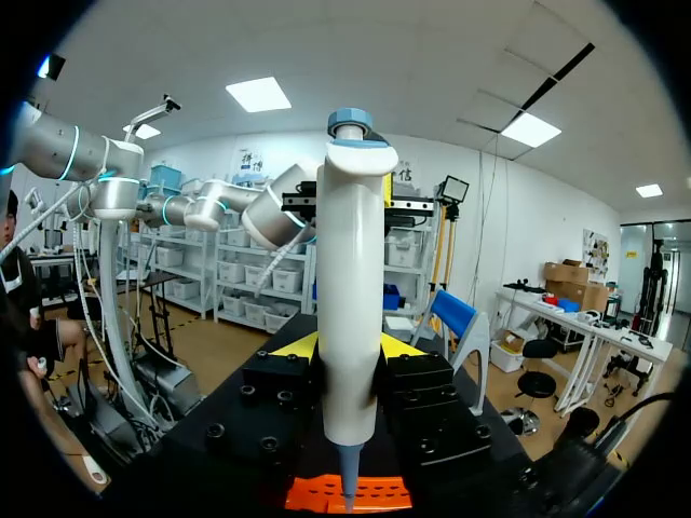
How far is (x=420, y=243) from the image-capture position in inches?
98.79

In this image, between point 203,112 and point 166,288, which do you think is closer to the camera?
point 203,112

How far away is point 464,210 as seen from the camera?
2.624m

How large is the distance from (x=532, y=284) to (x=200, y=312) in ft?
15.532

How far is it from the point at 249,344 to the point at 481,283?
2852mm

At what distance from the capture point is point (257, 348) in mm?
1995

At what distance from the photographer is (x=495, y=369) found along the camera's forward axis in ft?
5.905

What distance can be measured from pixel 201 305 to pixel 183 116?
2.582m

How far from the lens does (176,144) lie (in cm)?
286.2

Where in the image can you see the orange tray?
(312, 499)

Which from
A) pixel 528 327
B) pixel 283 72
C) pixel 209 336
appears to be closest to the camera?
pixel 283 72

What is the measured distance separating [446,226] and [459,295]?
2.931 feet

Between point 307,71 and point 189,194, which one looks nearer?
point 307,71

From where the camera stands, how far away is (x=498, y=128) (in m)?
1.928

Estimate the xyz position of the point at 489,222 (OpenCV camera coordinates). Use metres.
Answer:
(1.853, -0.398, 2.609)

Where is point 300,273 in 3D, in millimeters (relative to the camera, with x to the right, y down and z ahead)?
(-535, 224, 2416)

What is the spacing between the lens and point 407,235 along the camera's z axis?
6.624ft

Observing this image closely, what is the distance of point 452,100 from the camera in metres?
1.713

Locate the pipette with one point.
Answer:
(352, 324)
